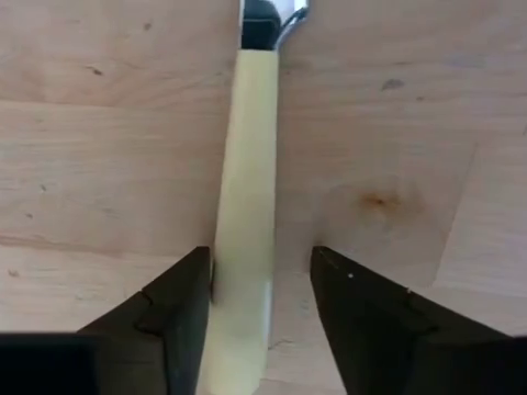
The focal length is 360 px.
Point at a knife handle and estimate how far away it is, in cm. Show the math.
Location: (244, 239)
Opposite edges: (217, 220), (274, 225)
Span in pixels = √((274 - 217)² + (225 - 220)²) = 57 px
Real span ≈ 1.5 cm
Distance from the camera = focal length · real span / span in pixels = 360 · 1.5 / 57 = 9.5 cm
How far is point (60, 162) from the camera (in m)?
0.106
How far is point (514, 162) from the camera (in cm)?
8.8
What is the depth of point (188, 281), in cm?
7.8
